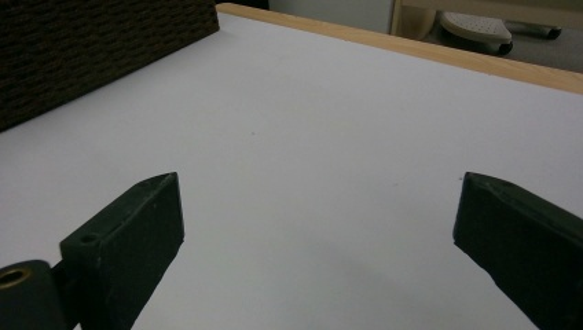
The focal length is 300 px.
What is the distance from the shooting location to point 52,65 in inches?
14.14

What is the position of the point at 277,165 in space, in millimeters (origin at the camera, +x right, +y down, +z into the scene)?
(-13, 1, 275)

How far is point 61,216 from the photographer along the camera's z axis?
253 mm

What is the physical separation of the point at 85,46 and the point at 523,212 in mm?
469

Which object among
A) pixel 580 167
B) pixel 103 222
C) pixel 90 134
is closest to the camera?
pixel 103 222

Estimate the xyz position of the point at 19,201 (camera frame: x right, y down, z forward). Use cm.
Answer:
(-24.7, 3.3, 27.0)

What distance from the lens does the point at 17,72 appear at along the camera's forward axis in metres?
0.339

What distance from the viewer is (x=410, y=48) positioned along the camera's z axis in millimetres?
456

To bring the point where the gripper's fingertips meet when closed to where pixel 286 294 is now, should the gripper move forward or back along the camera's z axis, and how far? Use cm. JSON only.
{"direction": "forward", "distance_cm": 7.8}

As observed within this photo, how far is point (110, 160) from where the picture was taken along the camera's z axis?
301mm

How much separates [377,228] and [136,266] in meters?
0.181

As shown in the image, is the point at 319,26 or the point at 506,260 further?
the point at 319,26

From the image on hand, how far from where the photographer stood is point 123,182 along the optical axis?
10.92 inches

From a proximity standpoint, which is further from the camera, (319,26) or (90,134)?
(319,26)

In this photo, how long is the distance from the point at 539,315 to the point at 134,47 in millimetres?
495

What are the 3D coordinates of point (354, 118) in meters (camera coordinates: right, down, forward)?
(0.066, -0.048, 0.314)

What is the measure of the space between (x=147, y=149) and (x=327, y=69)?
0.241 m

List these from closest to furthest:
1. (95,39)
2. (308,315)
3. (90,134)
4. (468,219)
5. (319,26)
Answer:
(468,219) < (308,315) < (90,134) < (95,39) < (319,26)

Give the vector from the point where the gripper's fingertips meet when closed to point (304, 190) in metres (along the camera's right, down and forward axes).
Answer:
(0.003, 0.015, 0.139)

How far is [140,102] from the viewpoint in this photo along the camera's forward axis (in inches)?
14.78

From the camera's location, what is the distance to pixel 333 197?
0.243 m

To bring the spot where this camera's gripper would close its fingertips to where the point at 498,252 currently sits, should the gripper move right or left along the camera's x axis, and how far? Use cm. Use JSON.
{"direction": "right", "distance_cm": 4.6}

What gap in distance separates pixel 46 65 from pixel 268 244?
0.356 m

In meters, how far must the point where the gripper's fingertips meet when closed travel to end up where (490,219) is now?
0.056

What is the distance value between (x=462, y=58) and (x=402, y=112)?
18.6cm

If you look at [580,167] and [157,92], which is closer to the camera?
[580,167]

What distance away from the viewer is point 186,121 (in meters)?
0.338
